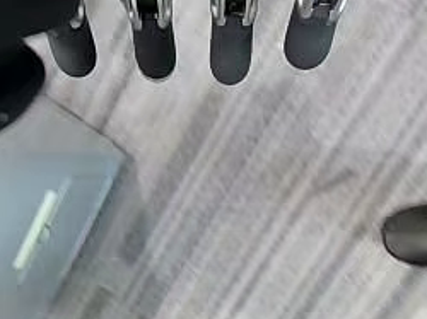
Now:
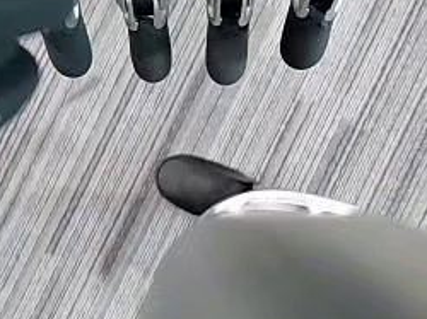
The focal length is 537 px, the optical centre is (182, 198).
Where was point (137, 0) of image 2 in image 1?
on the gripper
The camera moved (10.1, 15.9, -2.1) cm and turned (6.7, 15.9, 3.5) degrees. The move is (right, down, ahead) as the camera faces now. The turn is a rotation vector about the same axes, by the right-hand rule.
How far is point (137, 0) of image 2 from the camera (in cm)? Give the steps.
Same point in image 1: it moves with the camera, so can't triangulate
Depth by eye ≈ 15.5 cm
